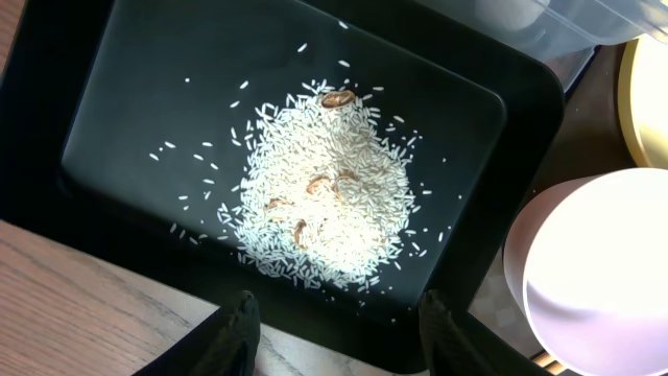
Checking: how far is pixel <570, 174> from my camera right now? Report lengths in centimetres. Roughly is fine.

22 cm

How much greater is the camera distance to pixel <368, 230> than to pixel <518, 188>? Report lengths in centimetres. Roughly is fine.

3 cm

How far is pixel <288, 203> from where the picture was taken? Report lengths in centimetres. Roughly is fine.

22 cm

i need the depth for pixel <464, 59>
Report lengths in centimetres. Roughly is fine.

20 cm

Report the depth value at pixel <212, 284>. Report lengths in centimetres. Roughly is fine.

20 cm

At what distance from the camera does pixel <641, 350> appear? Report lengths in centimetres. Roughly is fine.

20 cm

